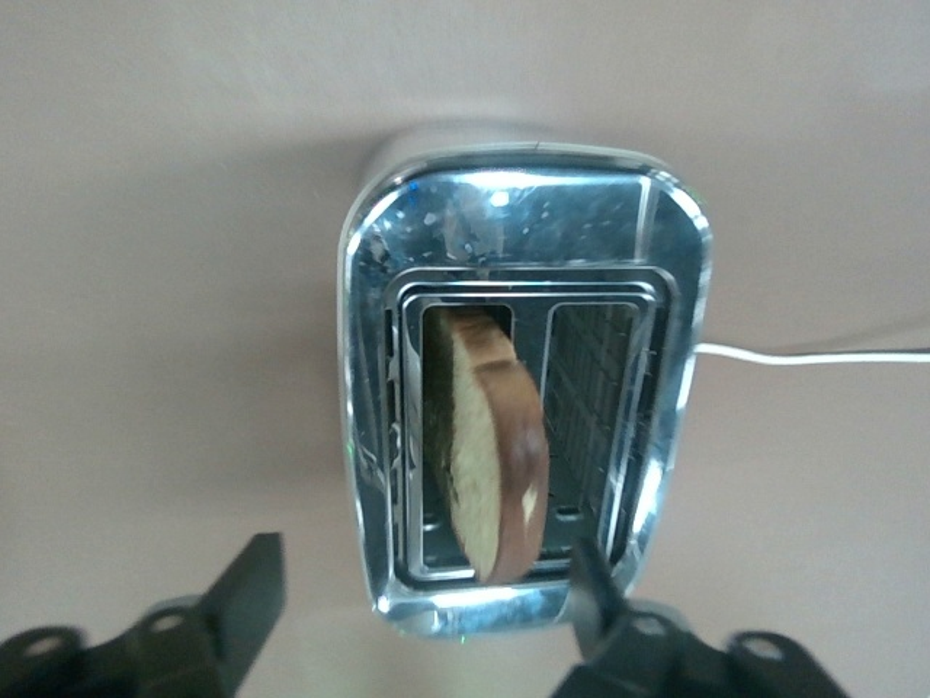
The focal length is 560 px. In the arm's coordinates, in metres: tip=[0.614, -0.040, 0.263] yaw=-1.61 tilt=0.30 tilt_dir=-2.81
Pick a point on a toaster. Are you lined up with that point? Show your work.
Toaster: pixel (516, 204)
Where the gripper would land: (418, 413)
Offset right in the picture ≈ 0.040 m
Offset up in the picture ≈ 0.088 m
Picture right, in the arm's axes = (cos(yaw), sin(yaw)) = (cos(-1.61), sin(-1.61)) = (-0.039, -0.999)
Picture up, in the arm's axes = (-sin(yaw), cos(yaw)) = (0.999, -0.039)
Move = offset right · picture right + offset up · picture up = 0.040 · (-0.039, -0.999) + 0.088 · (0.999, -0.039) = (0.086, -0.043) m
New position = tip + move = (0.614, -0.040) + (0.086, -0.043) = (0.700, -0.083) m
Distance to move = √(0.086² + (-0.043)²) = 0.096 m
Lined up (within 0.02 m)? 0.096 ≥ 0.02, so no
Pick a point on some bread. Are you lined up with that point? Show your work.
Bread: pixel (486, 438)
Where the gripper would land: (418, 413)
Offset right in the picture ≈ 0.024 m
Offset up in the picture ≈ 0.007 m (measured in the arm's xy plane; from this camera angle, the point appears below the landing spot)
Picture right, in the arm's axes = (cos(yaw), sin(yaw)) = (cos(-1.61), sin(-1.61)) = (-0.039, -0.999)
Picture up, in the arm's axes = (-sin(yaw), cos(yaw)) = (0.999, -0.039)
Move = offset right · picture right + offset up · picture up = 0.024 · (-0.039, -0.999) + 0.007 · (0.999, -0.039) = (0.006, -0.024) m
New position = tip + move = (0.614, -0.040) + (0.006, -0.024) = (0.620, -0.064) m
Distance to move = √(0.006² + (-0.024)²) = 0.025 m
Lined up (within 0.02 m)? 0.025 ≥ 0.02, so no
